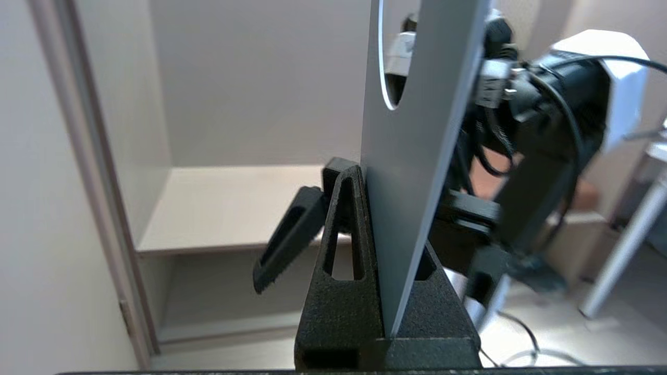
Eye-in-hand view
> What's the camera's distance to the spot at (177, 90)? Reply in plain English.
Approximately 42.6 inches.
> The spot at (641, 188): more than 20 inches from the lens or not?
Yes.
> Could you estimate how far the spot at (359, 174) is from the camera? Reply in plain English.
It's 5.2 inches away.
